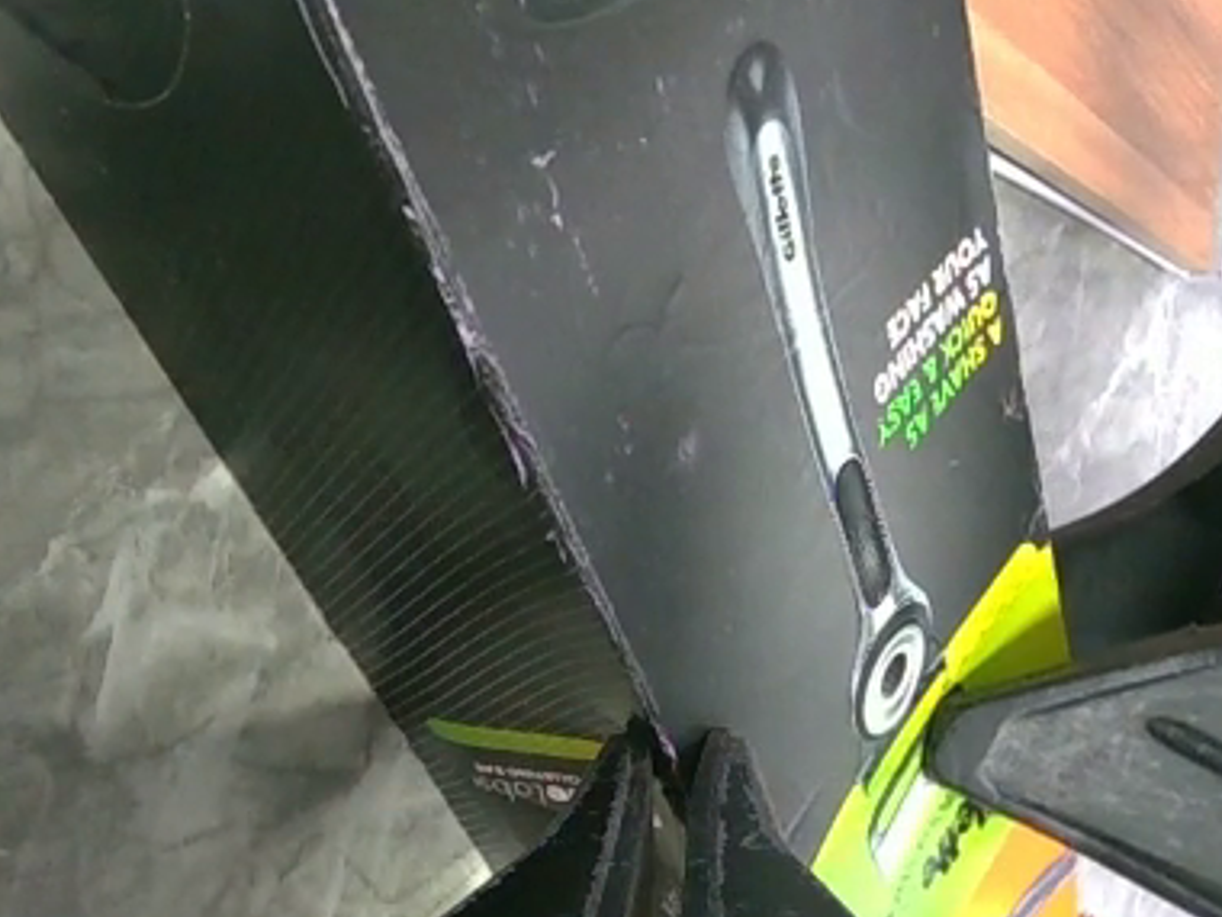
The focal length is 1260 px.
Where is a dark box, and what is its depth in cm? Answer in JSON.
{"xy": [525, 178], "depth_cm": 10.6}
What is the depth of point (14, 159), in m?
0.121
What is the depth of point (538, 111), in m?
0.106
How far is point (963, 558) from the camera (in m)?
0.188
